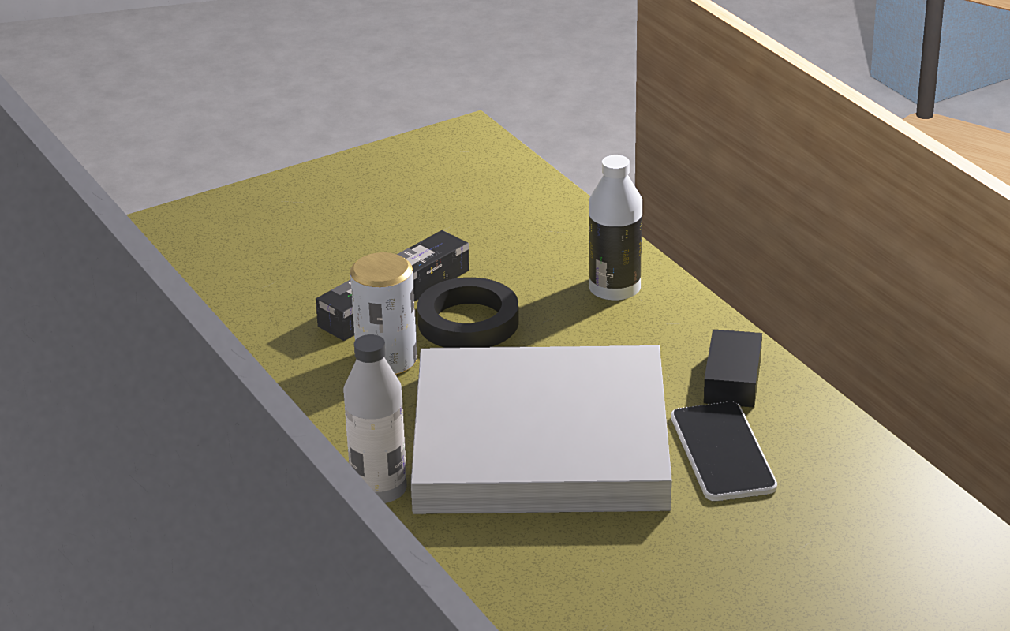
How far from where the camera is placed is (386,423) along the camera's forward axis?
2.141 meters

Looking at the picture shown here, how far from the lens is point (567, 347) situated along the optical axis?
2.348 metres

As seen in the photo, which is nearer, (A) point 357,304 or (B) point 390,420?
(B) point 390,420

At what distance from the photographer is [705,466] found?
2.217m

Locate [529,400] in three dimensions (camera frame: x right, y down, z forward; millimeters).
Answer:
(26, 88, 2268)

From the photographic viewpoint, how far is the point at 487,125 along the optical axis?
9.350 ft

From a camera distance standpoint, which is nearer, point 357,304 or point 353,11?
point 357,304

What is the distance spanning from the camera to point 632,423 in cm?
223.0

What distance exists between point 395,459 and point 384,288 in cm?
22.2

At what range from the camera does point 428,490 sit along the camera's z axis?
2.159 metres

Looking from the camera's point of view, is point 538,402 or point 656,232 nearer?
point 538,402

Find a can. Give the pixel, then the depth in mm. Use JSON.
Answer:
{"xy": [386, 305], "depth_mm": 2323}

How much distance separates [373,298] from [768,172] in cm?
69.3

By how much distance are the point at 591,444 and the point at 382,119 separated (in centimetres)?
250.9

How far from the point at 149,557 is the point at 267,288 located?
670mm

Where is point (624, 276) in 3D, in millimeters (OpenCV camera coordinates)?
(135, -44, 2479)

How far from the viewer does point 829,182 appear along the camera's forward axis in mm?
2684

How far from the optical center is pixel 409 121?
4618 mm

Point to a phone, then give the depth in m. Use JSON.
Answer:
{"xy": [723, 451], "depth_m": 2.237}
